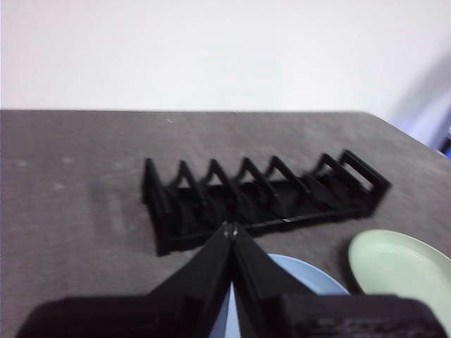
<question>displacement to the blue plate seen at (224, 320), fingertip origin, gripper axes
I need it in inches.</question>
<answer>0.1 in left, 0.5 in down and 1.2 in back</answer>
